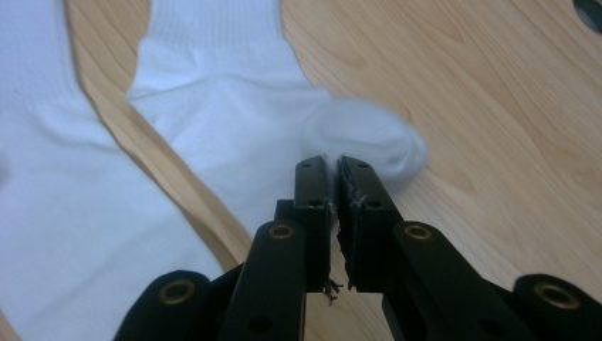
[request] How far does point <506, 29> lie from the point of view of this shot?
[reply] 19.3 cm
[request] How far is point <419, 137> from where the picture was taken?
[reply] 16.9 cm
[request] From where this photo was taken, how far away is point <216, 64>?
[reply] 16.8 cm
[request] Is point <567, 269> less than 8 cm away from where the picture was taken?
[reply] no
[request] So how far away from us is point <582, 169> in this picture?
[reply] 17.7 cm
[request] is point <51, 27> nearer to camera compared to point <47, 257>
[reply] no
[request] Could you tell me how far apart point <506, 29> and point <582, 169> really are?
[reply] 9.6 cm
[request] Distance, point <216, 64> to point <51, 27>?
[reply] 8.6 cm
